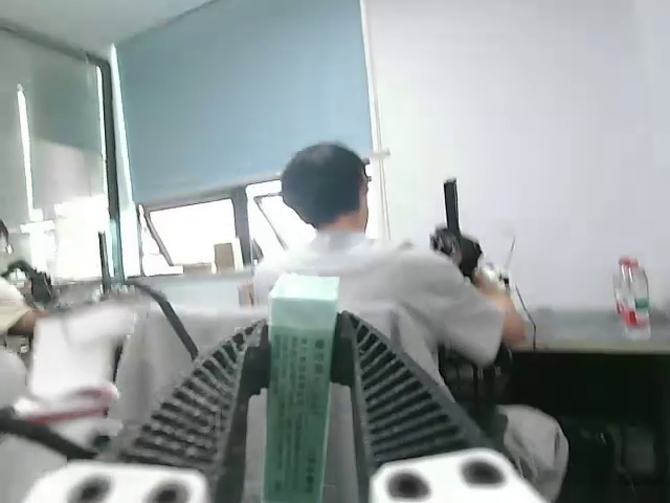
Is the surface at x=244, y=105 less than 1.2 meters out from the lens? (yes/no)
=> No
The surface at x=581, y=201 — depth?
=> 1.51 meters
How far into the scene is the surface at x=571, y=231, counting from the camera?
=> 1.53 meters
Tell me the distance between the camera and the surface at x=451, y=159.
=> 1.70 meters
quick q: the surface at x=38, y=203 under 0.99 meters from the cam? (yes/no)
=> No
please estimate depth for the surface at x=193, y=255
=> 2.35 meters
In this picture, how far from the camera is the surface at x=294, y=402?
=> 0.13 meters
